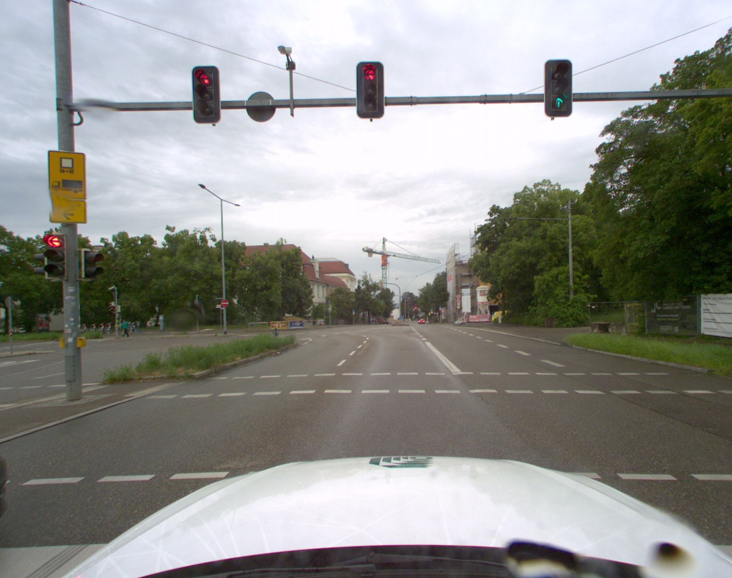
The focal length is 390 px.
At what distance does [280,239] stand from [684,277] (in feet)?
169

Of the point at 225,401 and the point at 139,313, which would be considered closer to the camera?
the point at 225,401

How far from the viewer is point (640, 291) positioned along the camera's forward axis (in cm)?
1731

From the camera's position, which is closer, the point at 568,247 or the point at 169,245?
the point at 568,247

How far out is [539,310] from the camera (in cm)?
3535

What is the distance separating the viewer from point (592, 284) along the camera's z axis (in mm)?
38251

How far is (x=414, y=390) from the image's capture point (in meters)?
7.53

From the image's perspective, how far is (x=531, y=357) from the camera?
1270 centimetres

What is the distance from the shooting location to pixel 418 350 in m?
15.5

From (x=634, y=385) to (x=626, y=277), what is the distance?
1377 cm

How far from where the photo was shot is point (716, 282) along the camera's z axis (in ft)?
48.5

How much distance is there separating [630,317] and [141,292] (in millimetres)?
52890

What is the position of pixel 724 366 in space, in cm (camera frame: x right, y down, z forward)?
(894, 189, 889)

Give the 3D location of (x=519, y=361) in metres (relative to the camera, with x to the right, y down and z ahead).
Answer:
(4.88, 2.24, 11.81)

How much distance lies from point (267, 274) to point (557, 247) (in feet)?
117

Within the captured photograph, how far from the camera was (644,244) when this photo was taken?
47.7 feet

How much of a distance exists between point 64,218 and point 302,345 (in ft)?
42.0

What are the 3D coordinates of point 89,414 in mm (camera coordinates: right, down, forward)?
(-4472, 2030, 6619)

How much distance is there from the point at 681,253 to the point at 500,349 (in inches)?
331

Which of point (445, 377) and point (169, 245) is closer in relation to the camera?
point (445, 377)

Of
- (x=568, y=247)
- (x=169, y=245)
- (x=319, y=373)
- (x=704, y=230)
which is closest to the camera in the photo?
(x=319, y=373)

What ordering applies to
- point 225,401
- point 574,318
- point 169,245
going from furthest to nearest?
1. point 169,245
2. point 574,318
3. point 225,401

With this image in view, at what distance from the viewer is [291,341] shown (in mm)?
19455
